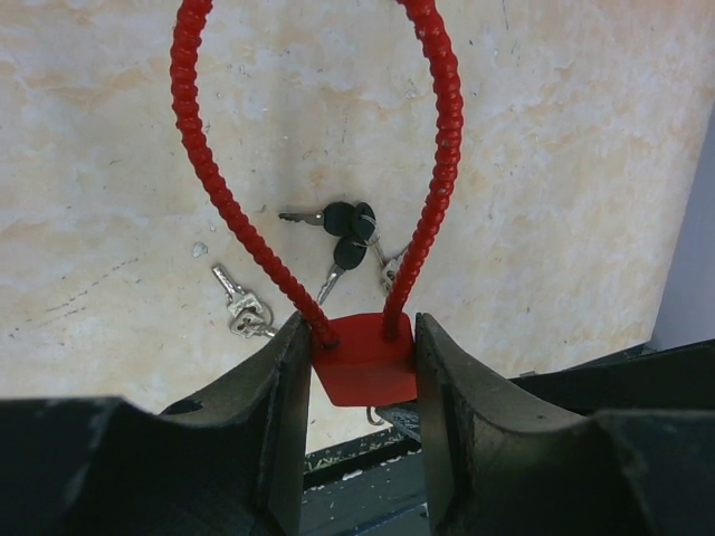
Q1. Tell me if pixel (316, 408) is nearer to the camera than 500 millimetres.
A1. Yes

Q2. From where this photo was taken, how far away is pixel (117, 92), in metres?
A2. 0.207 metres

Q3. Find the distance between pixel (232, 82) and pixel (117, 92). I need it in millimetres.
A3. 56 millimetres

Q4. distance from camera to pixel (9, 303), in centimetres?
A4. 20.7 centimetres

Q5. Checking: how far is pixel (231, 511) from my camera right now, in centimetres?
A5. 6.3 centimetres

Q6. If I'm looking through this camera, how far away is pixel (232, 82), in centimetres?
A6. 23.3 centimetres

